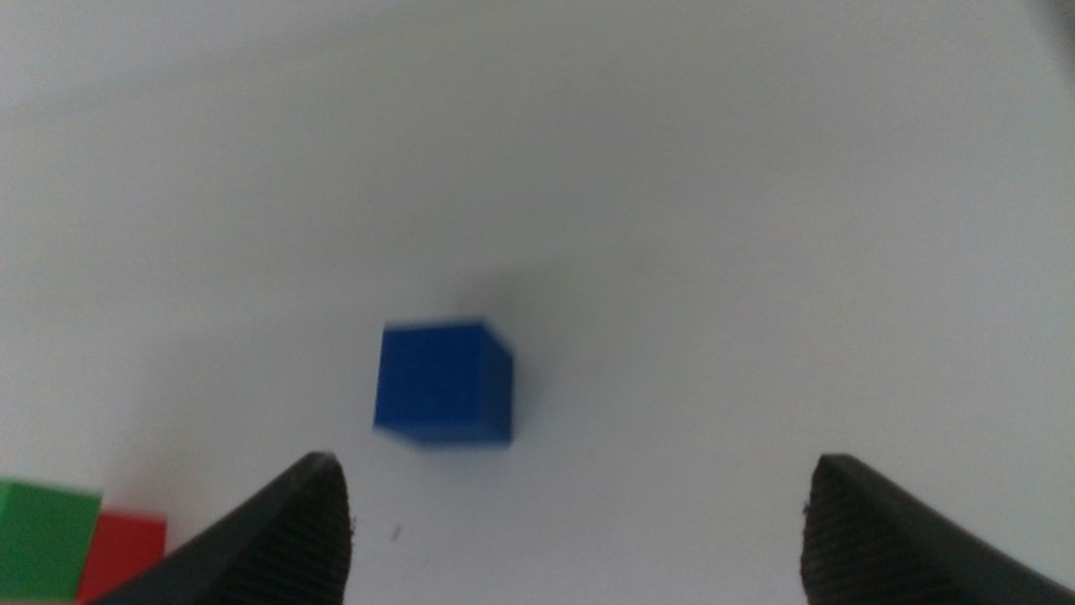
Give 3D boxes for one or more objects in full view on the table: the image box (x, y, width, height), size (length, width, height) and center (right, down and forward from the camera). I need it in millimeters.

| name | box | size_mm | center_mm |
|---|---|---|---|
| blue cube | [375, 321, 137, 124] | [53, 50, 48] | [-40, 43, 362] |

